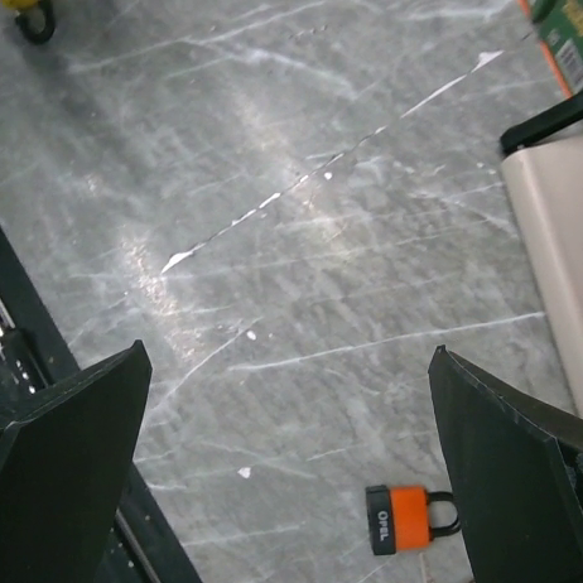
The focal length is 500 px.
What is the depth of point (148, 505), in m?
0.392
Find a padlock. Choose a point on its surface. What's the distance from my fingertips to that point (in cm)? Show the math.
Where the fingertips would meet: at (286, 362), depth ~ 14.9 cm
Padlock: at (400, 526), depth ~ 35.3 cm
Forward = object depth - fingertip depth = 35.3 - 14.9 = 20.4 cm
Right of the fingertips ~ 7.4 cm
Down from the fingertips ~ 14.3 cm
Distance = sqrt(forward**2 + right**2 + down**2) = sqrt(20.4**2 + 7.4**2 + 14.3**2) = 26.0 cm
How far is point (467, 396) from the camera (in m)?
0.114
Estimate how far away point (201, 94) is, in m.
0.417
